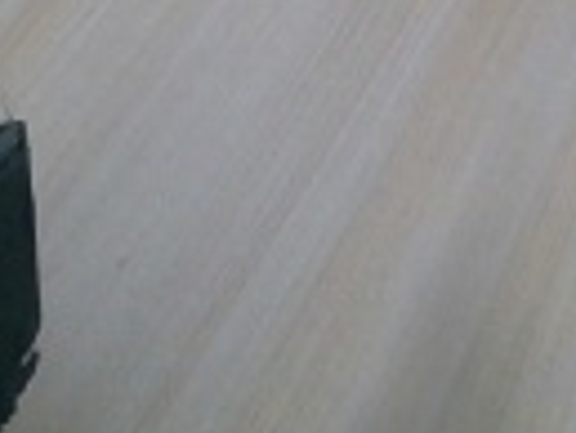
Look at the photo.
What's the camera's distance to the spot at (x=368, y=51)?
8.2in
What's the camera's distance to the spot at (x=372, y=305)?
7.1in
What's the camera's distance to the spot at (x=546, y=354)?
6.9in
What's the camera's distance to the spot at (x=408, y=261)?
7.3in
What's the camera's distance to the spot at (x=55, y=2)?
8.5in
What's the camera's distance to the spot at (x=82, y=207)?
7.5in
